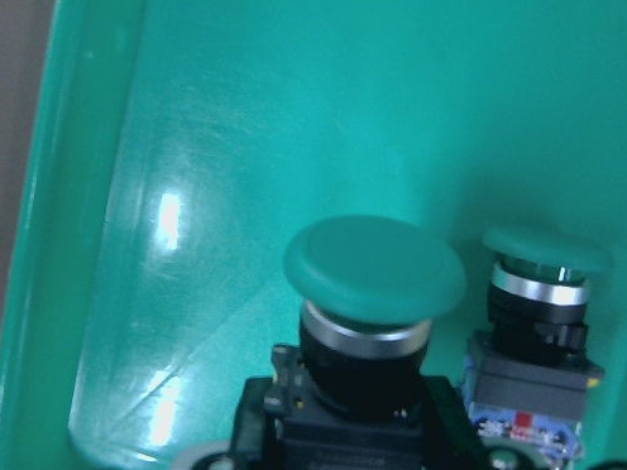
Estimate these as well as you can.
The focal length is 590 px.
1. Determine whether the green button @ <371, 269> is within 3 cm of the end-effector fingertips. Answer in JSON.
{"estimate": false}
